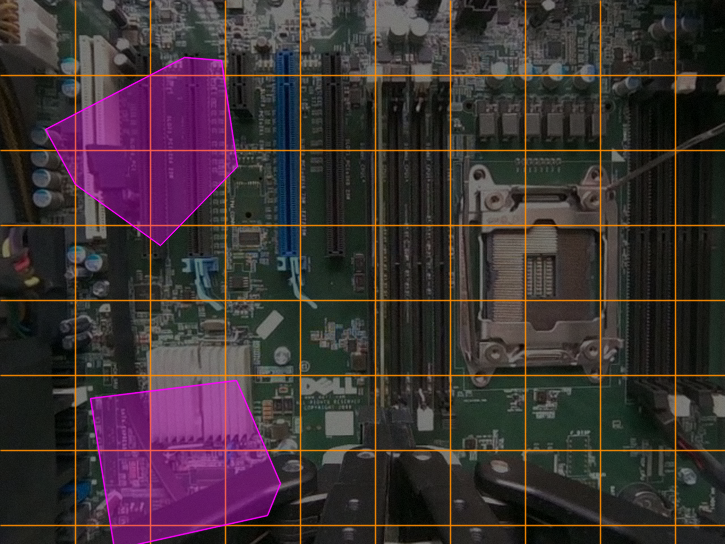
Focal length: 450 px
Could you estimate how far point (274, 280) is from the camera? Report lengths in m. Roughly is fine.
0.21

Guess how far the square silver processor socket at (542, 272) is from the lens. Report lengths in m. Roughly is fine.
0.21

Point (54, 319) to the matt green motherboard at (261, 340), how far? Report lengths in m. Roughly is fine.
0.09

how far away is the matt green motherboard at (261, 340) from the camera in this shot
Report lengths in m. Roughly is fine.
0.21

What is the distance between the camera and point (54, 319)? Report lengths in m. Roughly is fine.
0.20

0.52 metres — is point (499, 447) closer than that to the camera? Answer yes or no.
Yes.

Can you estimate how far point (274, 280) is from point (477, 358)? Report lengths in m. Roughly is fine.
0.10

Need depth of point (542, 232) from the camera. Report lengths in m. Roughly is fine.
0.21

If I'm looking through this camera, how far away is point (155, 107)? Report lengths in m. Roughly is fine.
0.20

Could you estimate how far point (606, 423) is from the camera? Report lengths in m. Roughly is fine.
0.22

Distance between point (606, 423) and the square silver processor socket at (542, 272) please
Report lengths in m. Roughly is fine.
0.08

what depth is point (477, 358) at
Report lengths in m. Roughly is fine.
0.21

